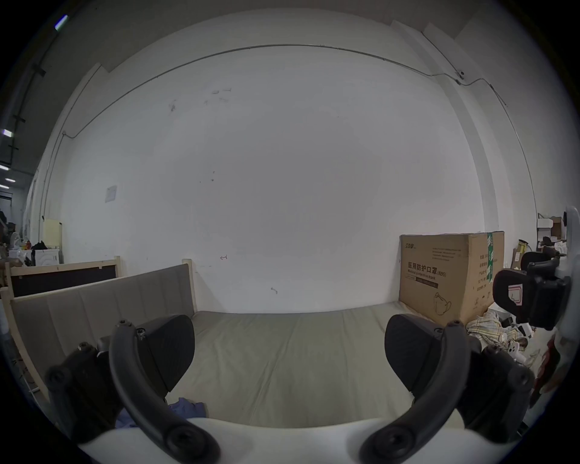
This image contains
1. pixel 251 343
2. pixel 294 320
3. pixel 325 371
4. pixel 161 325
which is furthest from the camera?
pixel 294 320

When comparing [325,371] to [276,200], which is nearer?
[325,371]

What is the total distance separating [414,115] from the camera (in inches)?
42.44

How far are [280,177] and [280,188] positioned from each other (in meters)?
0.07

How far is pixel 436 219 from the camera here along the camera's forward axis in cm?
106.2

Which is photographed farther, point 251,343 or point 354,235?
point 354,235

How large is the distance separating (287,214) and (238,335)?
2.514 ft

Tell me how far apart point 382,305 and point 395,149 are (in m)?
1.18

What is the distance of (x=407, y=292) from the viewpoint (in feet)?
3.16

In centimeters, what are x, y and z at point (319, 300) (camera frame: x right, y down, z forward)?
(19.2, 44.6, 106.7)

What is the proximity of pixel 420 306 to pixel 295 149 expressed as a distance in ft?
4.33

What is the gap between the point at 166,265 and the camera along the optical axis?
1084 mm

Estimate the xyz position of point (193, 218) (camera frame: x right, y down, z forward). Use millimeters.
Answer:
(-686, -99, 1089)

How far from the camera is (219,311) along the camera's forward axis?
3.500ft

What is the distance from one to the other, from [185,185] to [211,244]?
0.50 metres

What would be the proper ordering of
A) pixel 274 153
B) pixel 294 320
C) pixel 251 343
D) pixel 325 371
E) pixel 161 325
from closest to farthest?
1. pixel 161 325
2. pixel 325 371
3. pixel 251 343
4. pixel 294 320
5. pixel 274 153

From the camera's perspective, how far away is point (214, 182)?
1.09 meters

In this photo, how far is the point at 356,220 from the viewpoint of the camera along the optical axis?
1.08 metres

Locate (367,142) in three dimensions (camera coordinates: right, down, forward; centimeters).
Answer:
(57.3, -67.4, 108.5)

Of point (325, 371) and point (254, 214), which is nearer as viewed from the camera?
point (325, 371)

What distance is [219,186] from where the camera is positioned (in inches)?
43.01

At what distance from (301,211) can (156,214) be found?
3.730 ft

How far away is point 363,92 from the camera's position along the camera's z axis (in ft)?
3.58
